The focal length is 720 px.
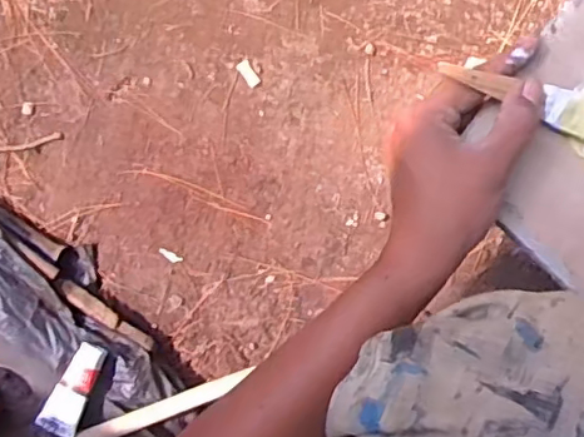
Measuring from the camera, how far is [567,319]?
293mm

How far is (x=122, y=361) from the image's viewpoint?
26.66 inches

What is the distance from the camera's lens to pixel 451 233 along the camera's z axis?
0.427m

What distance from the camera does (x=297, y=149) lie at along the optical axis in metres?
0.678

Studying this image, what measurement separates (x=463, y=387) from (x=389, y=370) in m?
0.041

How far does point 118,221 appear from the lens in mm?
705

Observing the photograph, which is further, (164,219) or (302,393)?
(164,219)

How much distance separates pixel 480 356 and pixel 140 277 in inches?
18.40

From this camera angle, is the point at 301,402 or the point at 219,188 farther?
the point at 219,188

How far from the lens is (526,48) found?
0.439 metres

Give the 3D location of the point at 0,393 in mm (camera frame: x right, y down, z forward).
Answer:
(-276, 166, 694)

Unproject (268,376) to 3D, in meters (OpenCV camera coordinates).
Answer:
(-0.014, 0.098, 0.449)

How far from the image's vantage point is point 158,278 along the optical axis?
0.711 meters

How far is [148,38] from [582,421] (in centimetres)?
54.6

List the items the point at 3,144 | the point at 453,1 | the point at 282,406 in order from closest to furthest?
1. the point at 282,406
2. the point at 453,1
3. the point at 3,144

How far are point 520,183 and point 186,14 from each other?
37.1cm

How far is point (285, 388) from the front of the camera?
17.56 inches

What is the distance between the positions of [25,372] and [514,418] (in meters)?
0.529

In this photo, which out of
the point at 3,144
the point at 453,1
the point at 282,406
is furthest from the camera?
the point at 3,144

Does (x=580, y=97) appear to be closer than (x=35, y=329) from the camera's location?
Yes

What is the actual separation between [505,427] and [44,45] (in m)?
0.583

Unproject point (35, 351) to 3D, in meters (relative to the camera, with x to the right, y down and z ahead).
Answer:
(-0.236, 0.122, 0.675)

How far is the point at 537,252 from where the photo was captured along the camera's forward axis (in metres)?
0.460
